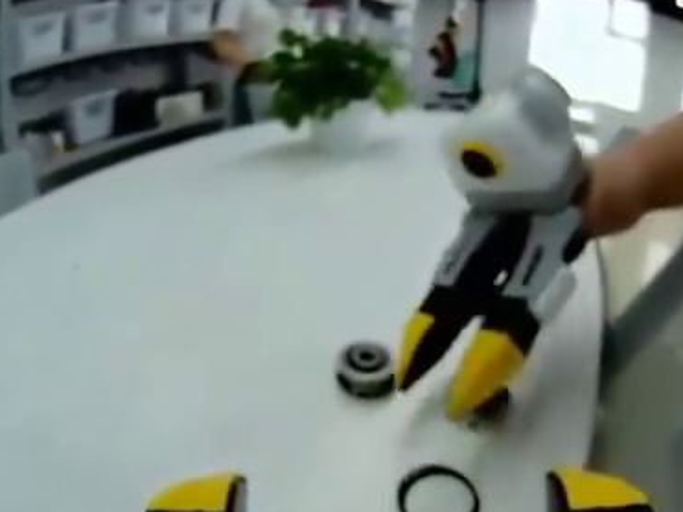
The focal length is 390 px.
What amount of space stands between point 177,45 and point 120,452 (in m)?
2.805

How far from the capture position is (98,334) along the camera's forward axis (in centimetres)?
32.5

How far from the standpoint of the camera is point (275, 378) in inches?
10.85

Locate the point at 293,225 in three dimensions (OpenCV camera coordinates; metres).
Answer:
(-0.065, -0.041, 0.524)

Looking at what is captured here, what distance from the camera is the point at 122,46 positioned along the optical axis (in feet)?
5.500

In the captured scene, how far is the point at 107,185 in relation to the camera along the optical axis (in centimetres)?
82.0

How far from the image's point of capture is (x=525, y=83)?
185 millimetres

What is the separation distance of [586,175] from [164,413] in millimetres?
329

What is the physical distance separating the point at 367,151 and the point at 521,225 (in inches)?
28.25

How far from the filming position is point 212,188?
2.306 ft

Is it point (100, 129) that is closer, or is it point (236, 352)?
point (236, 352)

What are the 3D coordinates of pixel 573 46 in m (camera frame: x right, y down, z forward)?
(2.822, -2.785, 3.849)

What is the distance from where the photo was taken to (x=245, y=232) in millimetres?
512

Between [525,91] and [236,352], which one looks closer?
[525,91]

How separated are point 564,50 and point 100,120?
5003mm

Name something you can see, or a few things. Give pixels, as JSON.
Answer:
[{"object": "ring", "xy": [440, 500]}]

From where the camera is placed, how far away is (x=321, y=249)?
0.459 m

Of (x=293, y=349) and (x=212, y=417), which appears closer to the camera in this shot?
(x=212, y=417)
